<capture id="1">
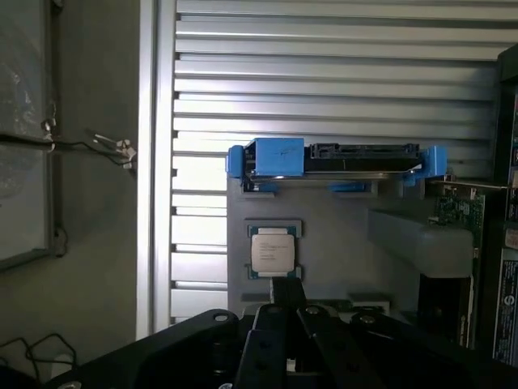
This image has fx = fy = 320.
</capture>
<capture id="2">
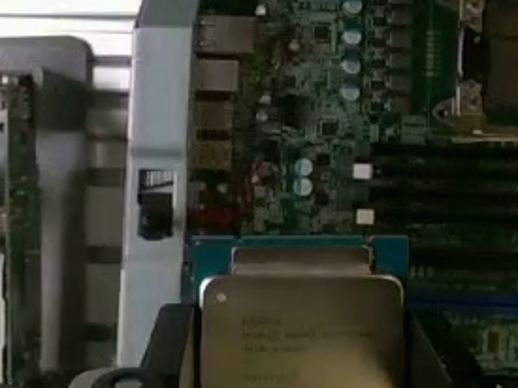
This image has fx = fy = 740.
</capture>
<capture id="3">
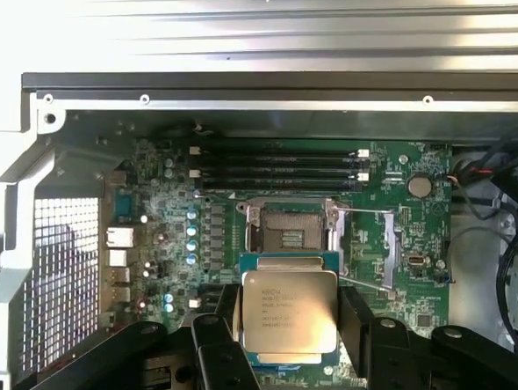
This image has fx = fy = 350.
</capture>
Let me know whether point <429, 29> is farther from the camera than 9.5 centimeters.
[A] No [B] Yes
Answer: [B] Yes
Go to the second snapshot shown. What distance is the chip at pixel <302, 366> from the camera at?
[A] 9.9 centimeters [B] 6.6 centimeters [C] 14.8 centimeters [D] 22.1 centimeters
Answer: [C] 14.8 centimeters
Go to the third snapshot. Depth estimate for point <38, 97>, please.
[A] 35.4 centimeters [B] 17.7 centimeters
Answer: [B] 17.7 centimeters
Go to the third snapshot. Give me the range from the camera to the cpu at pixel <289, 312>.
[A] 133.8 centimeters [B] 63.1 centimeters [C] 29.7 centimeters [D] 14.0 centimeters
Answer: [D] 14.0 centimeters
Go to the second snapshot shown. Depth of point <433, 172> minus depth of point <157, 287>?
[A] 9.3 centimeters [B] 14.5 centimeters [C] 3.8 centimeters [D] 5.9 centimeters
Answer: [B] 14.5 centimeters
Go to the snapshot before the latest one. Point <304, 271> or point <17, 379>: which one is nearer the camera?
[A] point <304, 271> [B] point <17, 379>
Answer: [A] point <304, 271>
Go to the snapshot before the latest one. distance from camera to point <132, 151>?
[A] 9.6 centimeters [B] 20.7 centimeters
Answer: [B] 20.7 centimeters
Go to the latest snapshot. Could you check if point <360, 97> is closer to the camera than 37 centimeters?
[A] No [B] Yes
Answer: [B] Yes
